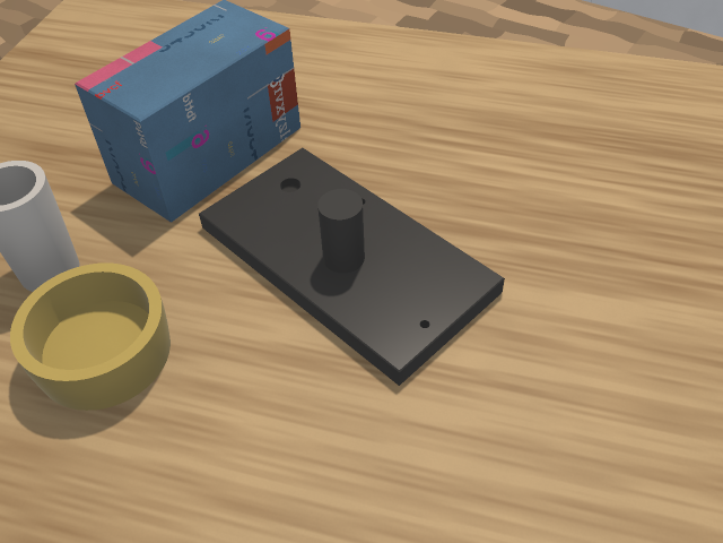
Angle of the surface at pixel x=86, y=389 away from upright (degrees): 3 deg
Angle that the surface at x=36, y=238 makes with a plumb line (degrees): 3 deg
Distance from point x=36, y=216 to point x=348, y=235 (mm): 125 millimeters
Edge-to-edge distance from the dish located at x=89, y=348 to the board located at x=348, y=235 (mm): 44 millimeters
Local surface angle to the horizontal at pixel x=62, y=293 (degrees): 87 deg
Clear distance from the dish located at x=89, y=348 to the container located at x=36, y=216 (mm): 15 millimeters
